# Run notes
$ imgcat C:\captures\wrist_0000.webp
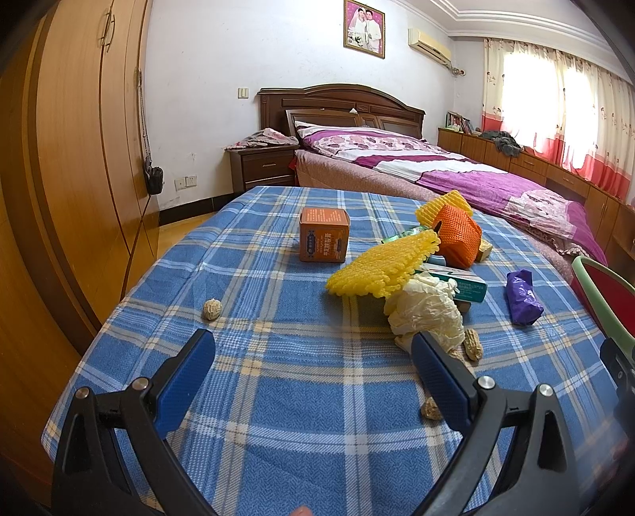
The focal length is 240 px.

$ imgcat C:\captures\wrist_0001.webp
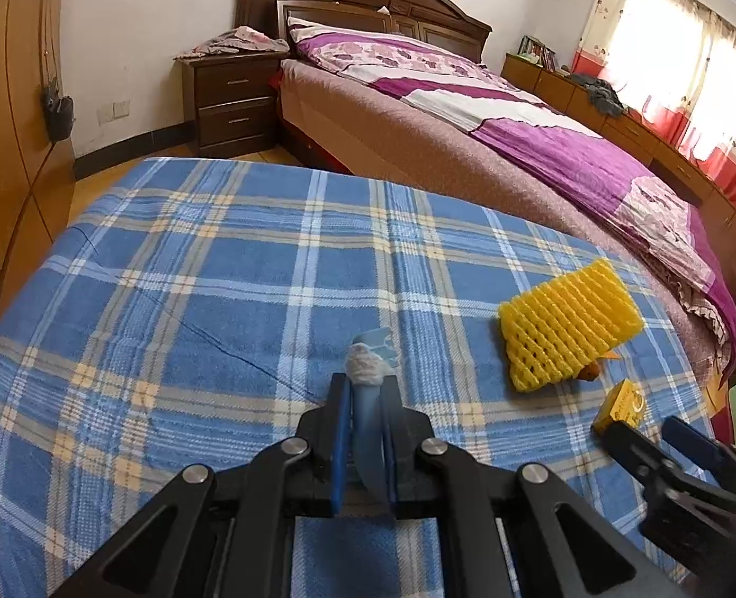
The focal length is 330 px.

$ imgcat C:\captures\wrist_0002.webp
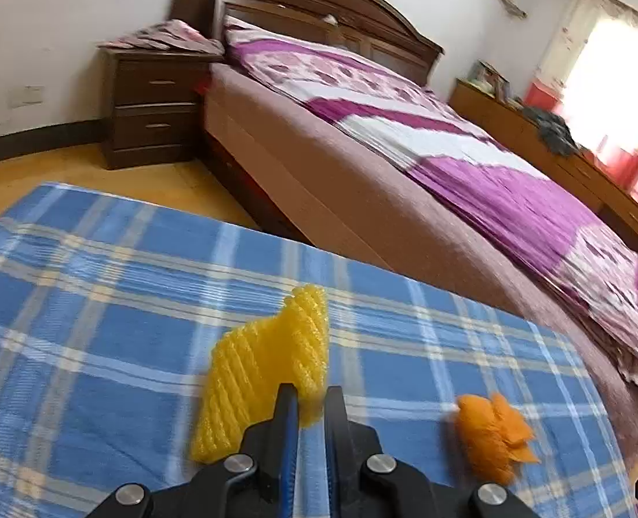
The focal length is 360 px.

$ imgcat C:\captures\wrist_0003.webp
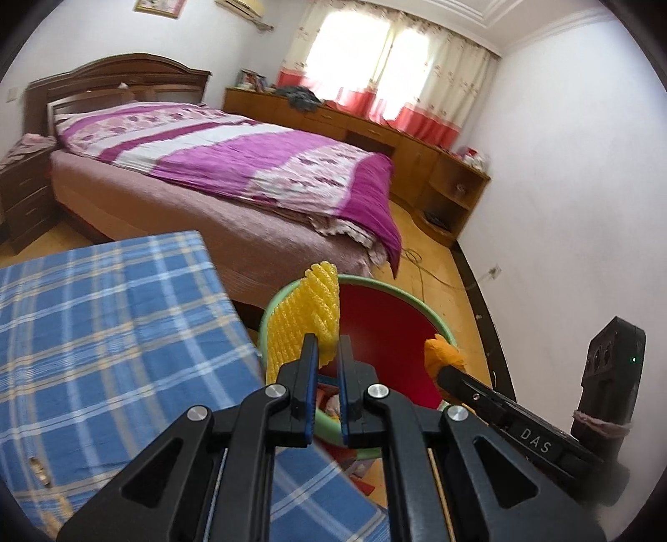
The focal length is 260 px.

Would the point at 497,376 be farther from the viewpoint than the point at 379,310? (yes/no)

Yes.

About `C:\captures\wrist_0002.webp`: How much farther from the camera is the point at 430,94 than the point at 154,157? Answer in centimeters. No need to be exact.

94 cm more distance.

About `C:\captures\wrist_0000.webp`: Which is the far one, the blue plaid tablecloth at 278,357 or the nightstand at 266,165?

The nightstand, it's more distant.

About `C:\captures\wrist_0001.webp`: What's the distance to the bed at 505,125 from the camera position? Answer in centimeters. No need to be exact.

About 75 cm.

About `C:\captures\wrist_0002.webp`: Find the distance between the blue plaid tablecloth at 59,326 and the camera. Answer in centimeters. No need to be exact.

Depth: 15 cm.

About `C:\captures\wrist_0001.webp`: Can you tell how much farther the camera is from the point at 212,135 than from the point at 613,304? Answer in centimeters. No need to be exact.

That's about 107 cm.

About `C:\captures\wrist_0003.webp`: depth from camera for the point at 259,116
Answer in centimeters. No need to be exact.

Somewhere near 261 cm.

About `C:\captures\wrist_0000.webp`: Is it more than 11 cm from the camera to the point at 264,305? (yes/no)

Yes.

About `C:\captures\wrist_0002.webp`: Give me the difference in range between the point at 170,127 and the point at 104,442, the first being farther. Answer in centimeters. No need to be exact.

By about 124 cm.

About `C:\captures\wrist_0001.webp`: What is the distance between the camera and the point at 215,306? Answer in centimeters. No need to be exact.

Its depth is about 15 cm.

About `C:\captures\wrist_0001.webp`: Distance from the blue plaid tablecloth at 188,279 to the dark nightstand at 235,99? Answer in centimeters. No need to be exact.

About 141 cm.

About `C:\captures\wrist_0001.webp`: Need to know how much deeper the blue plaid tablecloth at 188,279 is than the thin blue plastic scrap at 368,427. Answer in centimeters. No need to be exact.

The gap is 6 cm.

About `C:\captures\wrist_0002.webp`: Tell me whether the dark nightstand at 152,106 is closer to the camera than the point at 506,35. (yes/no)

Yes.

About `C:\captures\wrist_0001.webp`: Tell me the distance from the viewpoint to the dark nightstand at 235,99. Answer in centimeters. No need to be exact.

116 cm.

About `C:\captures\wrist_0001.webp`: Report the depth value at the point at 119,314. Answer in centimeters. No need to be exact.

The depth is 14 cm.

